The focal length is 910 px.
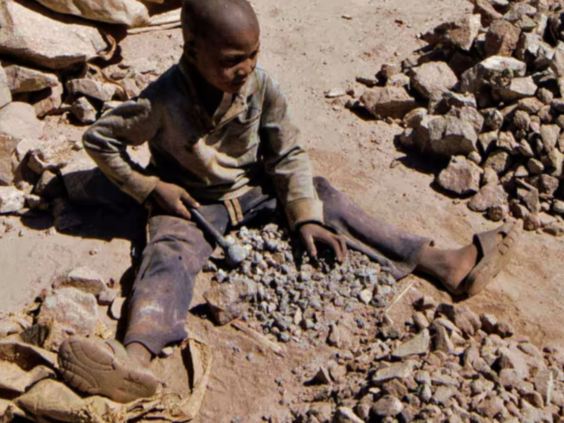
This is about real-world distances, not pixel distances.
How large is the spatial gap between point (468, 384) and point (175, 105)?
167 cm

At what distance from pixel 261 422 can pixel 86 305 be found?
3.08 ft

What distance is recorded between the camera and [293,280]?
4.05 metres

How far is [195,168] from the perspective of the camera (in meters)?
4.11

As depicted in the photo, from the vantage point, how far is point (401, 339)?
12.5ft

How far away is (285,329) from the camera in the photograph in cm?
391

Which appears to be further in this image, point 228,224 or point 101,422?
point 228,224

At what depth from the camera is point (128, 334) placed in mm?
3710

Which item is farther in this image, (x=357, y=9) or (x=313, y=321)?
(x=357, y=9)

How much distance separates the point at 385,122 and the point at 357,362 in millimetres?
2000

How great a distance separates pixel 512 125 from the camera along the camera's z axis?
4905mm

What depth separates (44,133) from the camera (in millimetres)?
4924

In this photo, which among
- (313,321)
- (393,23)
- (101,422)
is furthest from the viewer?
(393,23)

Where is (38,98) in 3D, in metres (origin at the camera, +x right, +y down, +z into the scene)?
(-1.36, -0.63, 5.08)

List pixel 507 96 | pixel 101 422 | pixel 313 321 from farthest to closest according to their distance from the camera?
pixel 507 96
pixel 313 321
pixel 101 422

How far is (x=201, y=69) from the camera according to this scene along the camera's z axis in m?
3.72

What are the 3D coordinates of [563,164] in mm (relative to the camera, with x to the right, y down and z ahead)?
(1467, -243, 4748)

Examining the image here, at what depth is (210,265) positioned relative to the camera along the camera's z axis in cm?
418

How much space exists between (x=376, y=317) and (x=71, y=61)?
2.35 meters

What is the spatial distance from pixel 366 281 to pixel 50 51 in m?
2.25

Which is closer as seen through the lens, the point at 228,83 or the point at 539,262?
the point at 228,83

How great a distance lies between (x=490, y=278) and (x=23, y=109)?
8.63 ft

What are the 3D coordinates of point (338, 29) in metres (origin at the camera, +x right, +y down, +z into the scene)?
(0.38, -1.23, 6.12)
